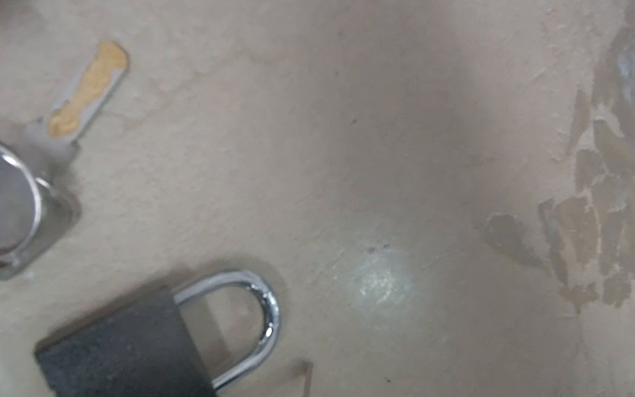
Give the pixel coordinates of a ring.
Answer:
[2, 183]

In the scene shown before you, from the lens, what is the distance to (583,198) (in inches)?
6.94

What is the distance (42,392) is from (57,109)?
0.187 feet

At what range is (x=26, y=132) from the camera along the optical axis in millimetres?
88

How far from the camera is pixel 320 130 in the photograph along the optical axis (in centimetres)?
12.2

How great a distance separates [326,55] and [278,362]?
0.261 feet

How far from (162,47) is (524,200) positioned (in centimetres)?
12.9

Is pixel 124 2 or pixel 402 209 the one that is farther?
pixel 402 209

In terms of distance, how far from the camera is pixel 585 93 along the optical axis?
176 mm

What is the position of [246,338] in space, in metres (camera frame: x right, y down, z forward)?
(-0.019, 0.035, 0.111)

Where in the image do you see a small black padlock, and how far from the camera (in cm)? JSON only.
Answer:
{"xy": [130, 378], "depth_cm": 8.6}

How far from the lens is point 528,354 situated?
0.532 feet

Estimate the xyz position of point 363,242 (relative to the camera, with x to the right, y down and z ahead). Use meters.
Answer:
(0.013, 0.013, 0.128)

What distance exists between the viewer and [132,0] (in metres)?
0.100

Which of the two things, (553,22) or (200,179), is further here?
(553,22)

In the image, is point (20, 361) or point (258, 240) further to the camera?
point (258, 240)

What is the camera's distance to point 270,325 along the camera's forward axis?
4.40 inches

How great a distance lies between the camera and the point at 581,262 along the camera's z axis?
6.92 inches
